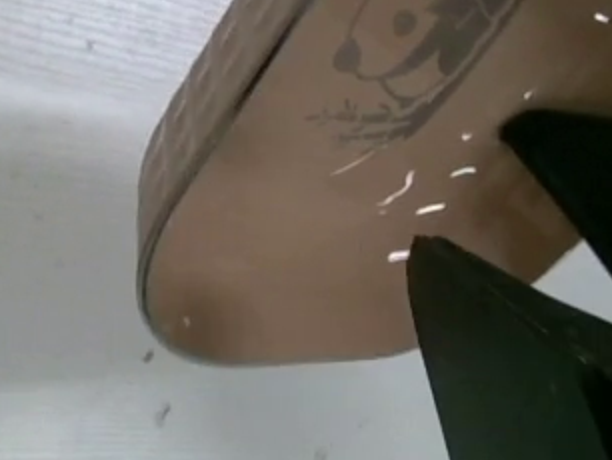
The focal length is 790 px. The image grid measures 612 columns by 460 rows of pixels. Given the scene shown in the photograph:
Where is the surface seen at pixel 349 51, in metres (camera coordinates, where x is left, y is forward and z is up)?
(-0.009, 0.172, 0.039)

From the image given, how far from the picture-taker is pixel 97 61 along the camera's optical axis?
1.031 feet

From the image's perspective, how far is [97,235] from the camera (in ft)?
1.052

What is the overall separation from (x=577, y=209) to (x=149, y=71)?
18.8 centimetres

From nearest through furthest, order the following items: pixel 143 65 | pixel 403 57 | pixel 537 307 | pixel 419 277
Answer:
pixel 537 307
pixel 419 277
pixel 403 57
pixel 143 65

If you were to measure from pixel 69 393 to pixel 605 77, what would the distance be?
23.3 cm

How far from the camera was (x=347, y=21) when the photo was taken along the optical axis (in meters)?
0.164

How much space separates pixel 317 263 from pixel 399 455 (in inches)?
9.59

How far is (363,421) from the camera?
406 mm

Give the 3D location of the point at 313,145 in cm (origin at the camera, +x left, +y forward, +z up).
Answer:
(-0.1, 18.7, 2.0)

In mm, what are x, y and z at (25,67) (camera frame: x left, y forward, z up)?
(112, 298, 65)

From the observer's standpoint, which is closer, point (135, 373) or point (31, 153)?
point (31, 153)

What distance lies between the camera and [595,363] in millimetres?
90

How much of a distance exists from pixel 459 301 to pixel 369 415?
0.964 feet

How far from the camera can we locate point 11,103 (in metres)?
0.296

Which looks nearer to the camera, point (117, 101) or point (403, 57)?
point (403, 57)

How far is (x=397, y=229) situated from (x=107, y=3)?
17.1 centimetres

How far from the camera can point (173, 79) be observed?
333 mm

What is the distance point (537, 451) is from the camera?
0.324 feet

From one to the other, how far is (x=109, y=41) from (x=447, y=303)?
9.06 inches

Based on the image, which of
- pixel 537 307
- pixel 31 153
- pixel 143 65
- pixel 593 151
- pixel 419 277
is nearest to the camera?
pixel 537 307

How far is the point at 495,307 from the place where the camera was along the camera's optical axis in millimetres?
111

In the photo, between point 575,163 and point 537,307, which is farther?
point 575,163
